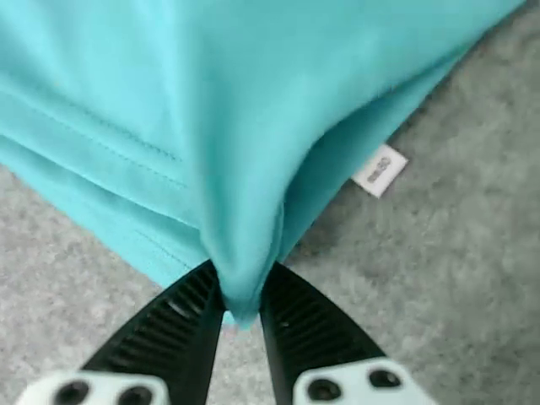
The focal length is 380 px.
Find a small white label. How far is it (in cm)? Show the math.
Pixel: (386, 164)
Endpoints: (364, 188), (395, 150)
Apparent span = √((395 − 364)² + (188 − 150)²) = 49 px
Real span ≈ 1.6 cm
Depth = focal length × real span / apparent span = 380 × 1.6 / 49 = 12.4 cm
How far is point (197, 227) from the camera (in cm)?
13.7
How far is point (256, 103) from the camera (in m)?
0.124
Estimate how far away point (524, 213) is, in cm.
12.0
